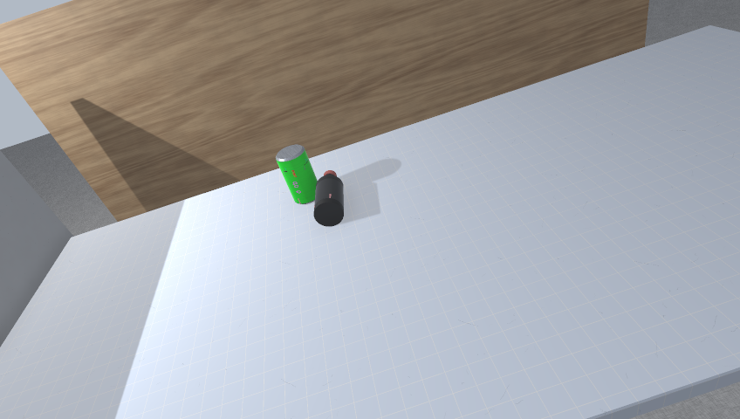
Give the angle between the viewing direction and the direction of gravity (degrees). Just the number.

55

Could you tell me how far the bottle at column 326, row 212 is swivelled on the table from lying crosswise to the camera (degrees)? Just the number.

87

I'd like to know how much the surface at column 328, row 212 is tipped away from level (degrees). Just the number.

90

